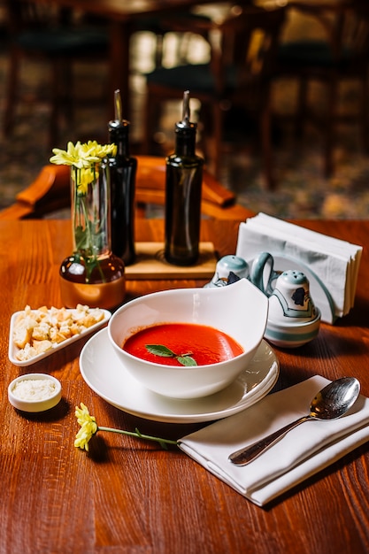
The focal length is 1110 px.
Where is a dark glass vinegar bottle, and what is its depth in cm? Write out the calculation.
Location: (121, 188)
Opposite edges: (118, 90), (126, 264)
Apparent span = sqrt((126 - 118)**2 + (264 - 90)**2) = 174 px
Actual span ~ 22.3 cm
Depth = focal length * actual span / apparent span = 1110 * 22.3 / 174 = 142.3 cm
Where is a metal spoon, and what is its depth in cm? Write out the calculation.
Location: (318, 411)
Opposite edges: (233, 463), (359, 383)
Apparent span = sqrt((359 - 233)**2 + (463 - 383)**2) = 149 px
Actual span ~ 15.7 cm
Depth = focal length * actual span / apparent span = 1110 * 15.7 / 149 = 117.0 cm
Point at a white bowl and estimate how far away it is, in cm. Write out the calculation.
Location: (202, 311)
Opposite edges: (119, 355), (267, 312)
Apparent span = sqrt((267 - 119)**2 + (355 - 312)**2) = 154 px
Actual span ~ 16.9 cm
Depth = focal length * actual span / apparent span = 1110 * 16.9 / 154 = 121.8 cm
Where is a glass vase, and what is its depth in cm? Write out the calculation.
Location: (91, 244)
Opposite edges: (91, 165), (93, 306)
Apparent span = sqrt((93 - 91)**2 + (306 - 165)**2) = 141 px
Actual span ~ 17.1 cm
Depth = focal length * actual span / apparent span = 1110 * 17.1 / 141 = 134.6 cm
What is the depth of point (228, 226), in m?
1.635
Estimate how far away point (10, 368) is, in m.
1.225
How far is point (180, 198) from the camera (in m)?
1.435
